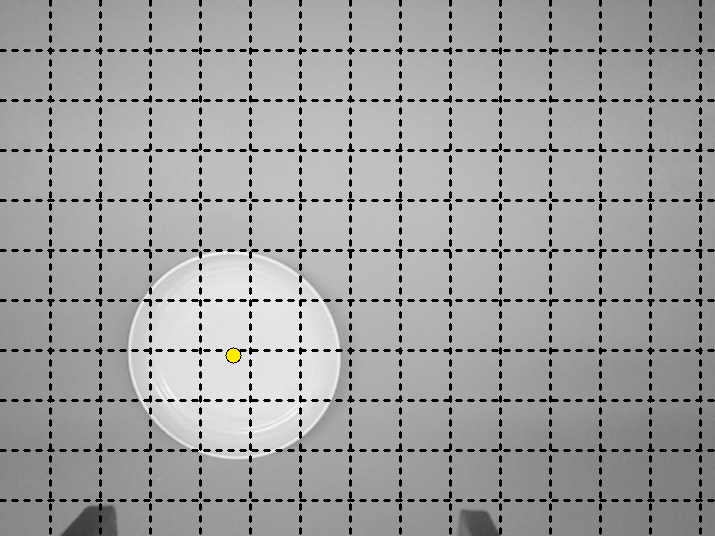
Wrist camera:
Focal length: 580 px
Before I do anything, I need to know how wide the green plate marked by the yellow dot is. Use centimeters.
Side to side, the width of the green plate marked by the yellow dot is about 20.2 centimetres.

